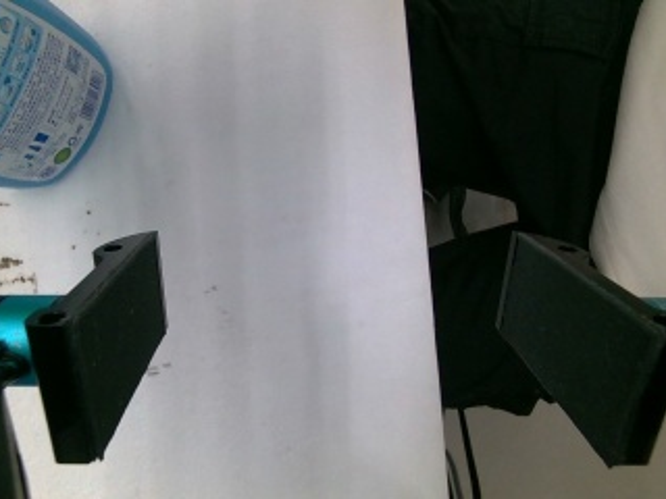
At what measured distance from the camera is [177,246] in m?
0.249

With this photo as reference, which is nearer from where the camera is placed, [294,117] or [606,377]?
[606,377]

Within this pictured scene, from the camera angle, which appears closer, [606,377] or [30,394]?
[606,377]

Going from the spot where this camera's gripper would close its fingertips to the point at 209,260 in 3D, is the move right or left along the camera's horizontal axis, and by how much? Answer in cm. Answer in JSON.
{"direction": "left", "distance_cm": 7.0}

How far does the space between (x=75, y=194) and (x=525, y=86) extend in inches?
13.08

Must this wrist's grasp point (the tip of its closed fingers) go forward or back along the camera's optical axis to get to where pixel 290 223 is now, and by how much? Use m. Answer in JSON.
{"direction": "forward", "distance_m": 0.138}

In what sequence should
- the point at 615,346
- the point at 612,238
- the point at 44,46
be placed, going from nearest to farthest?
the point at 615,346 → the point at 44,46 → the point at 612,238

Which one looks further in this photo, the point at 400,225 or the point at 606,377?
the point at 400,225

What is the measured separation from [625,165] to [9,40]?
0.374 m

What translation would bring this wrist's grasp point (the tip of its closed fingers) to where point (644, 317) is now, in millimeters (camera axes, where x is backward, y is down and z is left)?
(42, 3, -47)

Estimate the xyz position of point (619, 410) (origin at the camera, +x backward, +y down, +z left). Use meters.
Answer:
(-0.075, 0.026, -0.045)

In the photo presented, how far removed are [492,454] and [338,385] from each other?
85.4cm

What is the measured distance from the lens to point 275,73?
0.246 metres

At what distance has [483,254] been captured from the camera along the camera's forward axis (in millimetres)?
421

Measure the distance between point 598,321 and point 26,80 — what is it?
20.8 cm

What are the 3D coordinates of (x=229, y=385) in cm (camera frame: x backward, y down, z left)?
(-25.5, 7.8, 6.0)

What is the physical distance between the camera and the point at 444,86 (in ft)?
1.246

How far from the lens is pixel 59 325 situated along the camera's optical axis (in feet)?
0.214

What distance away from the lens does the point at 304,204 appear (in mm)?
252

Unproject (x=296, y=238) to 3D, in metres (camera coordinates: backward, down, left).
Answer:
(-0.253, -0.006, 0.021)

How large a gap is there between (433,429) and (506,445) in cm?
82.3

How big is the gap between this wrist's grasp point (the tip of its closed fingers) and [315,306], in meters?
0.144

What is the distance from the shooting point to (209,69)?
244 millimetres

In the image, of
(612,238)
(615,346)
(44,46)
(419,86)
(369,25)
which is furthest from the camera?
(419,86)

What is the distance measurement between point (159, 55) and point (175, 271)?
0.121m

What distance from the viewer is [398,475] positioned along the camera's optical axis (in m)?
0.265

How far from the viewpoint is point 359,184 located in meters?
0.253
